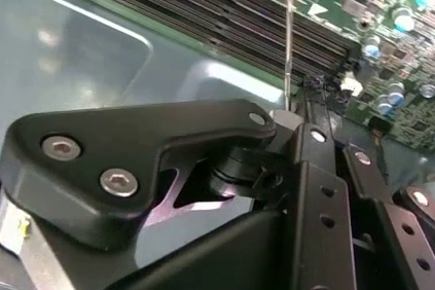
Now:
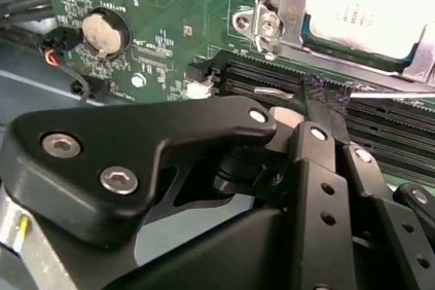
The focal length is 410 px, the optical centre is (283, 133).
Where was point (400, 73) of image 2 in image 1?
out of view
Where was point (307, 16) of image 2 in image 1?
out of view
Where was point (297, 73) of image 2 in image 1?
out of view
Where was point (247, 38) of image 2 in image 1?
out of view
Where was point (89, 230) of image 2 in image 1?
on the gripper
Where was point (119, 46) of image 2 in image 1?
out of view
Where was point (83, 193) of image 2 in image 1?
on the gripper
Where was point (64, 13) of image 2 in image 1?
out of view
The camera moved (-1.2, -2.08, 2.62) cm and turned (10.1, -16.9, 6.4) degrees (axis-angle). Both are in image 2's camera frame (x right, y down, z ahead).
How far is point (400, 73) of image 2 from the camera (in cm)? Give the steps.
Same point in image 1: out of view, so can't triangulate
Depth by eye ~ 15.6 cm
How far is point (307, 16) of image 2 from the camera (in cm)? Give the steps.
Same point in image 1: out of view, so can't triangulate
Depth by eye ~ 15.1 cm
